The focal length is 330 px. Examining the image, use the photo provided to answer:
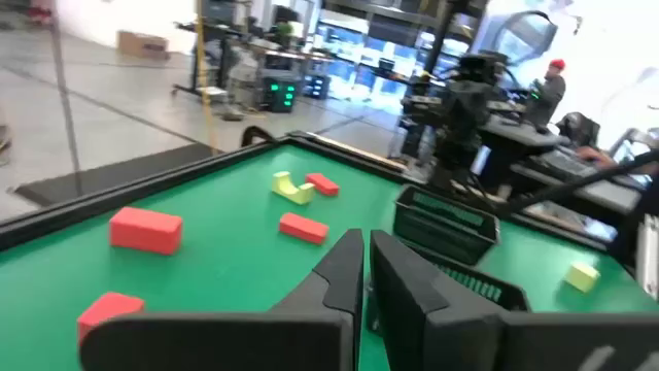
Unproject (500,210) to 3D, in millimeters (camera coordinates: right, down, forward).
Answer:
(370, 48, 728)

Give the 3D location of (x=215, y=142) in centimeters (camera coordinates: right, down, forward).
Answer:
(-118.2, -46.7, 337.8)

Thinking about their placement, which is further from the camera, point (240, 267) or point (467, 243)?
point (467, 243)

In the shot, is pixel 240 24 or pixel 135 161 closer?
pixel 135 161

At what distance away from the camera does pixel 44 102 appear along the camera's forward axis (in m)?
3.193

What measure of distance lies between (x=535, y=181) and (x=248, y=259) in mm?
941

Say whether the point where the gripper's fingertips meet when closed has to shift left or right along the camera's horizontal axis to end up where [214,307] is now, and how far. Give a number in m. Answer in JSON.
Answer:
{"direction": "left", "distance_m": 0.121}

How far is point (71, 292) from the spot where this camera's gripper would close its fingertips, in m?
0.306

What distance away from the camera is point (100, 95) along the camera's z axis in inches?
148.38

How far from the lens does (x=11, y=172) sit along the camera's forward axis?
205.1 cm

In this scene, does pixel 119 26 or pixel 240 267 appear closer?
pixel 240 267

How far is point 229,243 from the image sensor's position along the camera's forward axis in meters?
0.404

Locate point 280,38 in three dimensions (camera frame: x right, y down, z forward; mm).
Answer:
(-823, -2391, 5293)

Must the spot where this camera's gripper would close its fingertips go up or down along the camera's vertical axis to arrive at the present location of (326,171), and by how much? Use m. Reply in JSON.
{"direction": "up", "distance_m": 0.056}

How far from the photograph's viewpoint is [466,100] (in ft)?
1.648

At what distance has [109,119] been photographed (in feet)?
10.530

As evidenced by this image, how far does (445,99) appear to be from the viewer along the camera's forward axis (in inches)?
20.88

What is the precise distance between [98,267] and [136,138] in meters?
3.096

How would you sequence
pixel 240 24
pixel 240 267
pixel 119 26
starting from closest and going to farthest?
pixel 240 267 → pixel 240 24 → pixel 119 26

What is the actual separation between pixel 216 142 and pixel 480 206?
3.089m

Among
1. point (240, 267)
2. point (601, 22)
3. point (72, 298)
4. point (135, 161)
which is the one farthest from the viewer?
point (601, 22)

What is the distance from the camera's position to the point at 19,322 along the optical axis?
25.4 cm

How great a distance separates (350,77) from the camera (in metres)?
5.804

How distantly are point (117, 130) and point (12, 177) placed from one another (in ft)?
3.671

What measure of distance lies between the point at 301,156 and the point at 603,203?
0.835 metres

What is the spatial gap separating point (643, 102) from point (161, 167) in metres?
5.210

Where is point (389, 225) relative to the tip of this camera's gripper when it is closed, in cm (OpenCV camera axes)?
(8.6, 4.2, 44.9)
